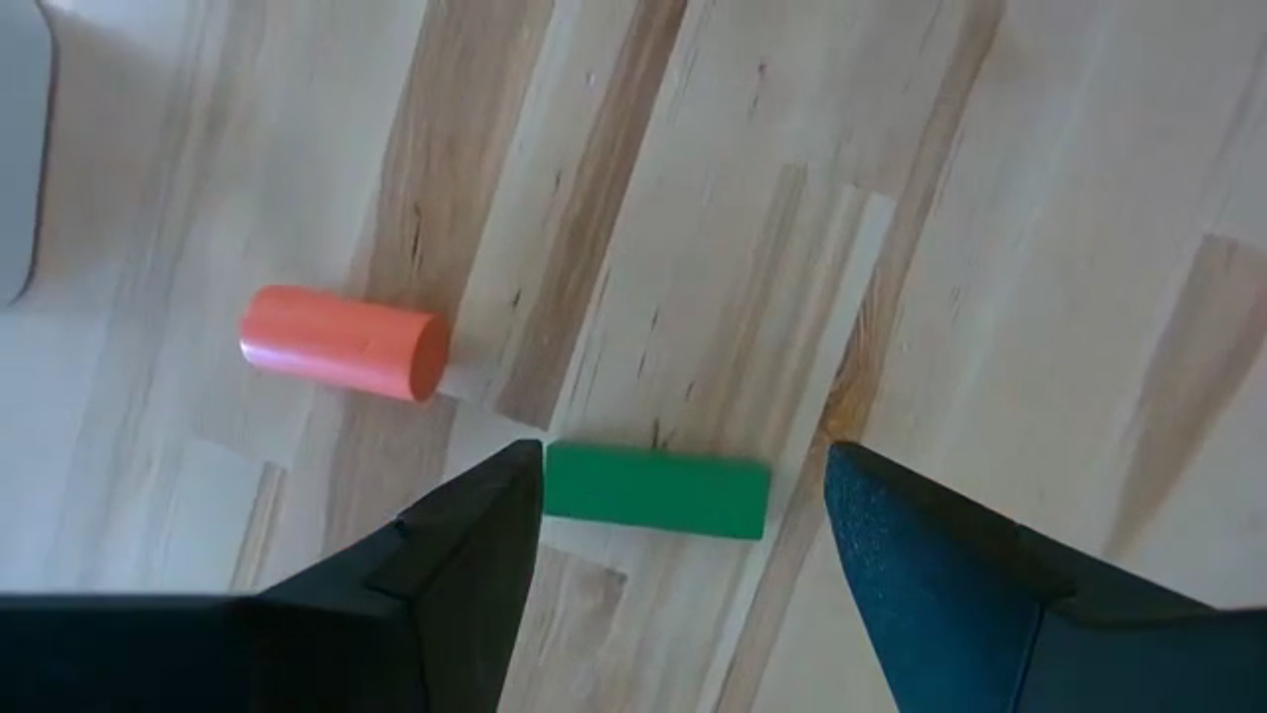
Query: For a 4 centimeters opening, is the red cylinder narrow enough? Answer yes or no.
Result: Yes.
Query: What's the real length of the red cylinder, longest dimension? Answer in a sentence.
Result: The maximum extent of the red cylinder is roughly 6.6 centimeters.
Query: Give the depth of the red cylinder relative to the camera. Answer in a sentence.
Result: The range from the camera to the red cylinder is 20.9 centimeters.
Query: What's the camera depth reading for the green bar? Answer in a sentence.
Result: From the viewpoint of this photo, the green bar is 21.3 centimeters away.
